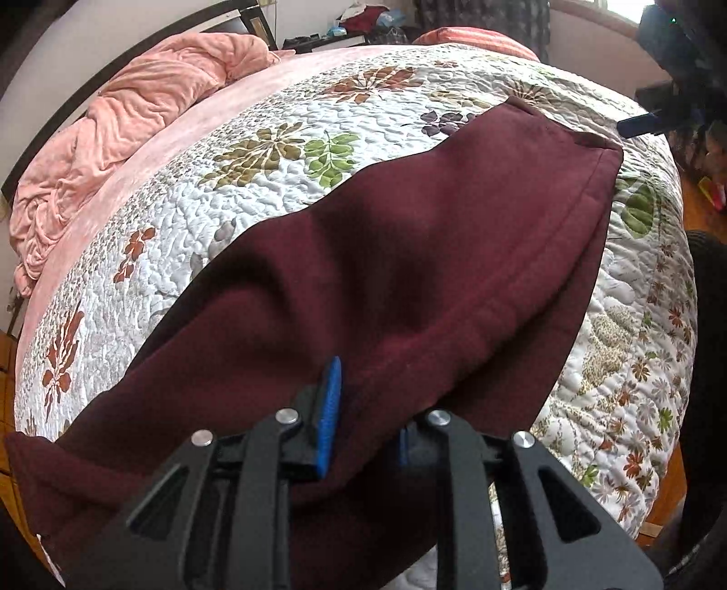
Prompt: From the camera, how far is the floral quilt near x=282, y=135? (in m) Just the number.
Response: 0.294

Prompt: From the camera, how far is the dark maroon pants near x=409, y=253? (in m) Just the number.
Response: 0.125

Prompt: From the camera, how far is the spot at pixel x=374, y=311? (in m) Just the number.
Response: 0.120

Prompt: From the camera, how far is the spot at pixel x=474, y=369? (in m) Just the number.
Response: 0.102

Prompt: From the camera, how far is the spot at pixel x=459, y=425? (in m) Just the number.
Response: 0.073

Prompt: From the camera, how far is the spot at pixel x=436, y=377? (in m) Just the number.
Response: 0.096

Prompt: depth from camera for the spot at pixel x=359, y=474
(in m) Just the number.
Response: 0.091

Prompt: i need the depth for the spot at pixel x=146, y=386
(in m) Just the number.
Response: 0.109

